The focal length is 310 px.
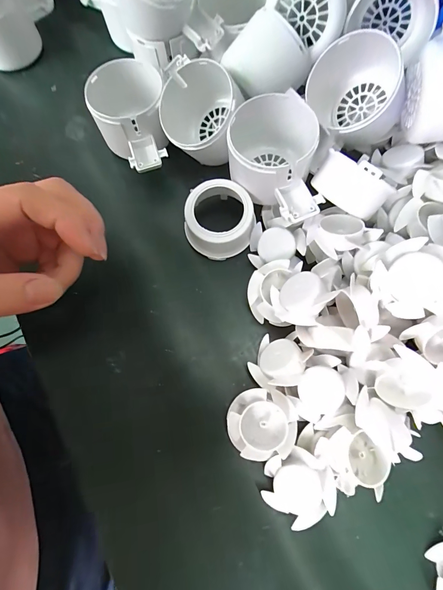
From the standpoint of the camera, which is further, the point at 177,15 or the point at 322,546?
the point at 177,15

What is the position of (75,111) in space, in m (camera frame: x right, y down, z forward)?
(-0.131, -0.166, 0.280)

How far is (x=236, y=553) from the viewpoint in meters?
0.19

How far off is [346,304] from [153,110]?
0.646 feet

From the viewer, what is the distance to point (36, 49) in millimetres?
298

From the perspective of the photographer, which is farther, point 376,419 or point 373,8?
point 373,8

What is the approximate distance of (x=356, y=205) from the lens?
20.1 centimetres

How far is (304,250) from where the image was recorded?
0.22 metres

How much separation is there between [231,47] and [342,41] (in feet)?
0.27

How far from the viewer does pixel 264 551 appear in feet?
0.61

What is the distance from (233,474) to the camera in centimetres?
20.0

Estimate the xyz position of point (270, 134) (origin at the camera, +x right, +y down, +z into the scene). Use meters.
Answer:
(0.038, -0.122, 0.235)

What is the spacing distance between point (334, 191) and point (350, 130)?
4.5 centimetres

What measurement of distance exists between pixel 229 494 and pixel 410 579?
0.11 meters

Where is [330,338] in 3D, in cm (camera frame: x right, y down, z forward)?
(6.3, 2.5, 17.9)

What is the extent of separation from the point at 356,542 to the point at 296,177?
0.760ft

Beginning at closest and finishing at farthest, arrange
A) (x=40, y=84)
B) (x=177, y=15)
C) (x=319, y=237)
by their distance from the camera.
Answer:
(x=319, y=237)
(x=177, y=15)
(x=40, y=84)

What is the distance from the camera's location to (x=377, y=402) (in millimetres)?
176

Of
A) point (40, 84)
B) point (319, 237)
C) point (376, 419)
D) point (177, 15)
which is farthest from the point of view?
point (40, 84)

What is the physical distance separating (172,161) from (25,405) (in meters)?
0.34

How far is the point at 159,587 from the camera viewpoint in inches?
7.21

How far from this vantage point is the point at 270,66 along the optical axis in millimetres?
249
